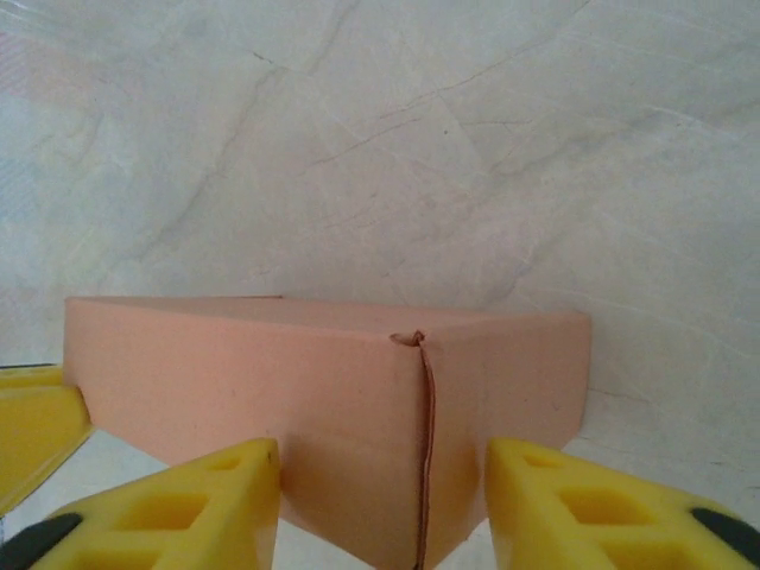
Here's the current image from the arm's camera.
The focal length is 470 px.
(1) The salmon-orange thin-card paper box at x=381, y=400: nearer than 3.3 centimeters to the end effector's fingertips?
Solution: Yes.
